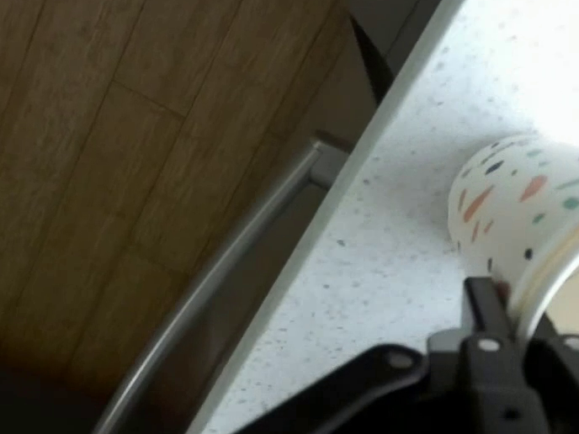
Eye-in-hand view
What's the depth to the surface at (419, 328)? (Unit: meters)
About 0.273 m

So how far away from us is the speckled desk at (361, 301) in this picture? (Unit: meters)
About 0.269 m

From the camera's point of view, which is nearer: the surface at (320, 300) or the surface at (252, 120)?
The surface at (320, 300)

